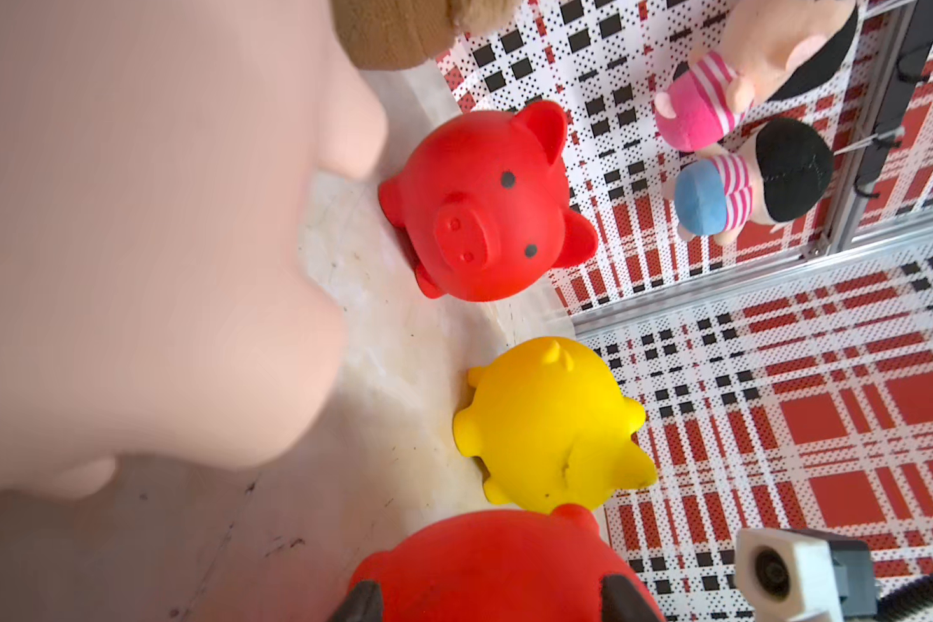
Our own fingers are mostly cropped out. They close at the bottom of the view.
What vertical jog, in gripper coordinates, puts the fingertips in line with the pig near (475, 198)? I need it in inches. 2.2 inches up
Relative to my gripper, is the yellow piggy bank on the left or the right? right
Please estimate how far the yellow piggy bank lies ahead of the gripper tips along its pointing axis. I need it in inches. 5.7 inches
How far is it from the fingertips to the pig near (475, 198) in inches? 7.0 inches
